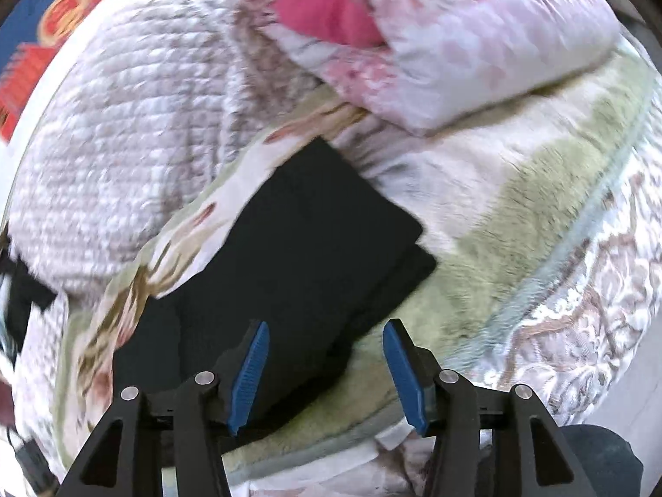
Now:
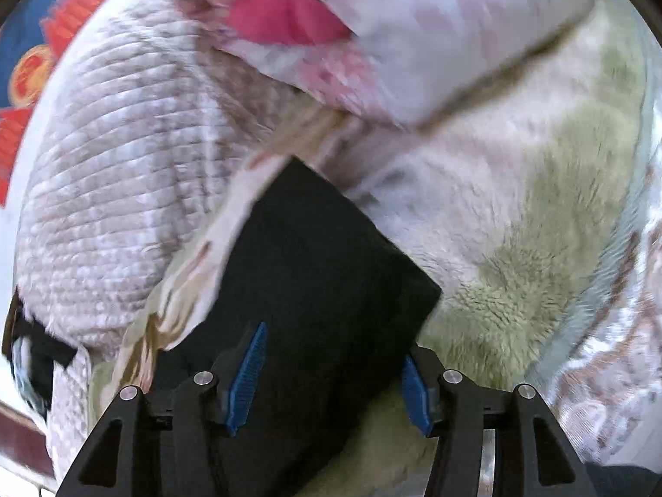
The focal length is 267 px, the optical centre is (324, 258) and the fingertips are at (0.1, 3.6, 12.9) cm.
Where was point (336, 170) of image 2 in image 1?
[349, 155]
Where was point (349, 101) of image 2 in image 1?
[370, 101]
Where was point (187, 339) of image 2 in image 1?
[181, 288]
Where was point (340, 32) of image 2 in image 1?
[376, 42]
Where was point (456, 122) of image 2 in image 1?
[455, 134]
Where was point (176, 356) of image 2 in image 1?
[167, 306]
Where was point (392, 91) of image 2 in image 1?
[411, 101]
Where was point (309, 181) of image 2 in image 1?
[329, 160]
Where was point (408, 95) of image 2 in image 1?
[423, 107]
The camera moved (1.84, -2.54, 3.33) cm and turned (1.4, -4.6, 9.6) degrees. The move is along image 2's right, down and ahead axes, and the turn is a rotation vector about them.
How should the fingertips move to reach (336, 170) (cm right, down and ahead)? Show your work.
Match in image 1: (349, 155)
Lens distortion: small
Corrected for the turn = (349, 155) rotated by (-1.4, 4.6, -9.6) degrees = (353, 157)
Parallax in x = 353 − 336 = 17 px
Pixels from centre = 353 − 324 = 29 px
Depth = (focal length × move right − pixels from centre × move ahead) ÷ parallax = (267 × 1.84 − 29 × 3.33) ÷ 17 = (491.28 − 96.57) ÷ 17 = 394.71 ÷ 17 = 23.2 cm
Right of the camera ≈ 1.1 cm
Down from the camera ≈ -8.0 cm
Offset = (right, down, depth) − fingertips = (1.1, -8.0, 23.2) − (0.1, 3.6, 12.9) = (1.0, -11.6, 10.3) cm
Between the fingers? no
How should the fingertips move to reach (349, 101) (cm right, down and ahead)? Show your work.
Match in image 1: (370, 101)
Lens distortion: large, but it mostly cancels out here
Corrected for the turn = (370, 101) rotated by (-1.4, 4.6, -9.6) degrees = (365, 100)
Parallax in x = 365 − 349 = 16 px
Pixels from centre = 365 − 324 = 41 px
Depth = (focal length × move right − pixels from centre × move ahead) ÷ parallax = (267 × 1.84 − 41 × 3.33) ÷ 16 = (491.28 − 136.53) ÷ 16 = 354.75 ÷ 16 = 22.2 cm
Right of the camera ≈ 2.4 cm
Down from the camera ≈ -15.0 cm
Offset = (right, down, depth) − fingertips = (2.4, -15.0, 22.2) − (0.1, 3.6, 12.9) = (2.3, -18.6, 9.3) cm
Between the fingers? no
